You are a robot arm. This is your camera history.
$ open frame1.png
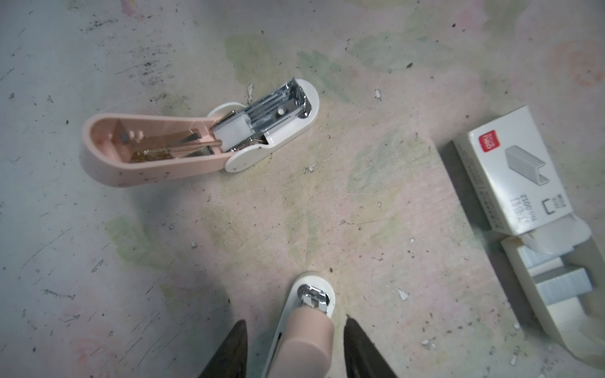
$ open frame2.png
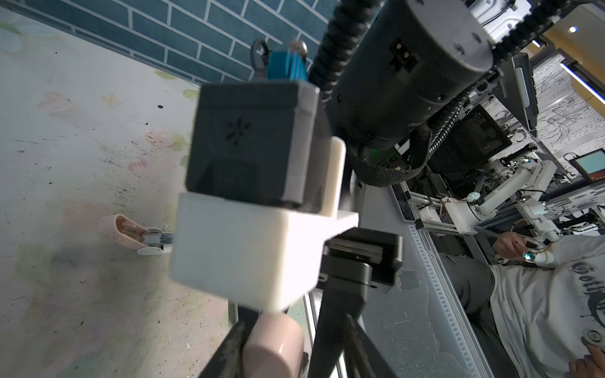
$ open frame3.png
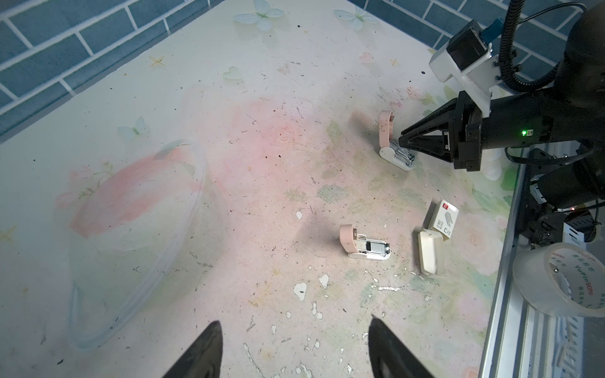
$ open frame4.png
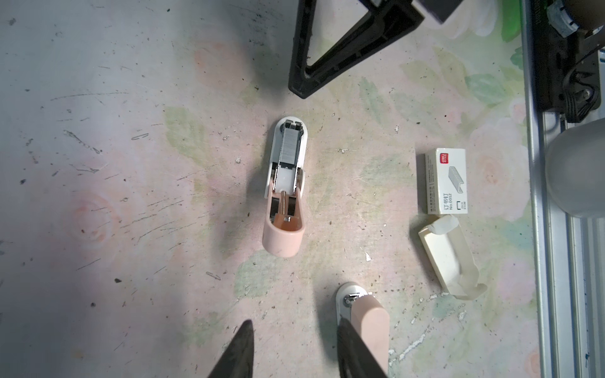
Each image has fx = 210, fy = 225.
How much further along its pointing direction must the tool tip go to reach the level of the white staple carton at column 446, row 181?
~113 mm
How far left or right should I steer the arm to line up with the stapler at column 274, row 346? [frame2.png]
Left by 7 mm
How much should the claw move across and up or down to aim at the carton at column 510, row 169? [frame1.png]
Right by 111 mm; up by 54 mm
